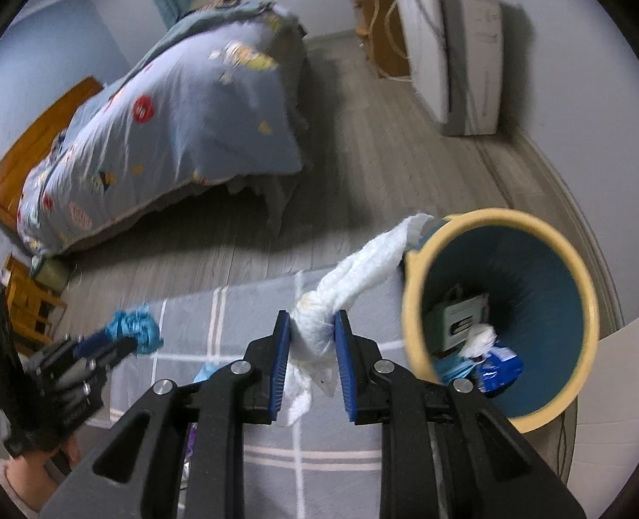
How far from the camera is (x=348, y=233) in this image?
638mm

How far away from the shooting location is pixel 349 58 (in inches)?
57.27

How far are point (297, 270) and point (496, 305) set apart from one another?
0.454 metres

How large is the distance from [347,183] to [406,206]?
0.195m

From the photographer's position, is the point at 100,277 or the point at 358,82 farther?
the point at 358,82

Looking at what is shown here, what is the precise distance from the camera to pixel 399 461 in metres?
0.040

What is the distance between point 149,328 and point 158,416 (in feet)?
0.565

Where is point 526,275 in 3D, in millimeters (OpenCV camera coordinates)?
(315, 25, 293)

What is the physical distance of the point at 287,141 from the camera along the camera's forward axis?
19.86 inches

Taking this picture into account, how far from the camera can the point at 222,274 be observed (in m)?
0.682

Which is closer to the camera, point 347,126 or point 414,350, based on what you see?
point 414,350

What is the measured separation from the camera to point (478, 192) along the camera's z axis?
23.44 inches

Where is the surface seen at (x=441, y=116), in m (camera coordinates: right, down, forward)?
(0.416, -0.481, 0.696)

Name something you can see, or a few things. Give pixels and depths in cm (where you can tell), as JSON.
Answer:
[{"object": "mat", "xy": [233, 310], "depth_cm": 33.7}, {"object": "blue packet", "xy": [501, 367], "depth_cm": 28.7}, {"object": "blue ball", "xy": [134, 325], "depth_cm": 17.9}, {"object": "green-and-white box", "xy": [461, 319], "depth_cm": 35.6}, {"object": "twisted tissue", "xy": [349, 285]}, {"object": "bin", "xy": [415, 272], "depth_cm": 25.6}]

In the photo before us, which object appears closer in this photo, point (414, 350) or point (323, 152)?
point (414, 350)

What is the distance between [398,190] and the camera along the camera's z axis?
670 millimetres

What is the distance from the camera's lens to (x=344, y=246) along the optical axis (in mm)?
623

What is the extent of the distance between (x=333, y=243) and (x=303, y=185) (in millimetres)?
252
